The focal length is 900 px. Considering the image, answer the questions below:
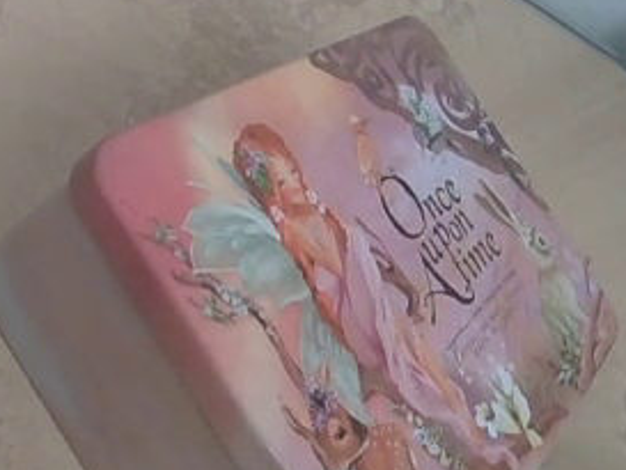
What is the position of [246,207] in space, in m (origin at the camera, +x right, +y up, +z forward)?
(-0.022, 0.009, 0.288)

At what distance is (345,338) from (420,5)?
418 millimetres

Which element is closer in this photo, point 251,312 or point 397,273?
point 251,312

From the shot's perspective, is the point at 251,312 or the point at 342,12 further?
the point at 342,12

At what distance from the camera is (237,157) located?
11.64 inches

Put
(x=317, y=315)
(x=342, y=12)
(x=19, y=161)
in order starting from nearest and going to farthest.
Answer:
1. (x=317, y=315)
2. (x=19, y=161)
3. (x=342, y=12)

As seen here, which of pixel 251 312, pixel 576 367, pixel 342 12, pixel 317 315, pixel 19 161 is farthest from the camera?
pixel 342 12

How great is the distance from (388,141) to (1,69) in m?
0.16

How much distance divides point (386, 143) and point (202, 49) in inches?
5.18

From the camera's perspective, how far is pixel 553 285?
16.53 inches

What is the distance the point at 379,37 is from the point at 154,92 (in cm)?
10.4

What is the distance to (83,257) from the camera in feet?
0.86

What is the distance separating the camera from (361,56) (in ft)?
1.26

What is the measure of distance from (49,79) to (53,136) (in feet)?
0.09

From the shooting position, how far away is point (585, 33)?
101.4 centimetres

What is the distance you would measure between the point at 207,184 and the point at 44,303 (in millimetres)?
65

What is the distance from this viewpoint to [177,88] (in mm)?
427

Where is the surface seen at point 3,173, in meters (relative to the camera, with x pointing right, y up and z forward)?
(-0.118, 0.024, 0.329)

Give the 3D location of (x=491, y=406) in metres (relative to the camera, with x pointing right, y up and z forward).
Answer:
(0.065, -0.064, 0.347)

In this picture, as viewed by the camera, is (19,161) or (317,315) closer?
(317,315)

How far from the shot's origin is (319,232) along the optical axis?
31.2 centimetres

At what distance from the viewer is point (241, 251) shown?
0.28 meters

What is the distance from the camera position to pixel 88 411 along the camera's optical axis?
289 millimetres
